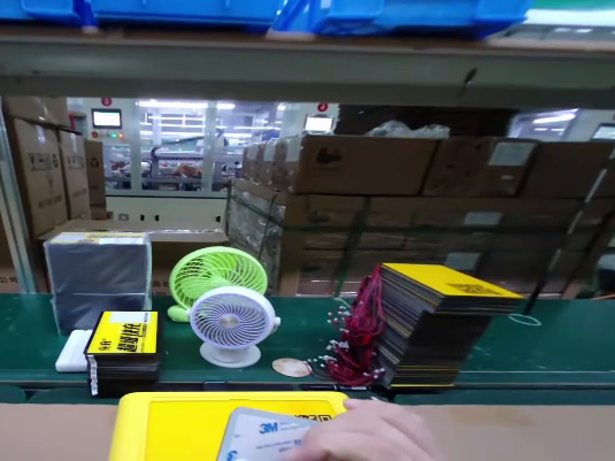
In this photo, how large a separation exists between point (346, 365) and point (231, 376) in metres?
0.218

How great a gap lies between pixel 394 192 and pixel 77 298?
2.976ft

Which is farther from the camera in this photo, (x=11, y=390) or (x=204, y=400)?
(x=11, y=390)

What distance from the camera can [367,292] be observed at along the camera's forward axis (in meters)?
0.698

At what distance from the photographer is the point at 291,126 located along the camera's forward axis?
3708 mm

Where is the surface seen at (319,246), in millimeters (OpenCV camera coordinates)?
(31, 63, 1145)

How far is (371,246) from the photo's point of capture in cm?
120.5

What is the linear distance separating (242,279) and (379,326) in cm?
30.2

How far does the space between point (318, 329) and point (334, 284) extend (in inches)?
14.44

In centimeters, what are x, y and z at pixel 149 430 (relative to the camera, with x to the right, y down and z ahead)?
(-12.3, 22.0, 24.8)

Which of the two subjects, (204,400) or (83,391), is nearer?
(204,400)

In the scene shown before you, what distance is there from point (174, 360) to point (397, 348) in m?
0.386

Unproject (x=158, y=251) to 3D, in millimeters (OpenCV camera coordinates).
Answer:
(-410, 66, 981)

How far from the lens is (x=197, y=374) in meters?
0.574

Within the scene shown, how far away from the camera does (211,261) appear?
30.90 inches

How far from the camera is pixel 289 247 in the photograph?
114.1 cm

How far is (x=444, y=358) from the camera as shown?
2.139 feet

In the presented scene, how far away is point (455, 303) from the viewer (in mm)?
583

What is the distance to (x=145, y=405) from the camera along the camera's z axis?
10.96 inches

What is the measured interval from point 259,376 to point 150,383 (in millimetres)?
204
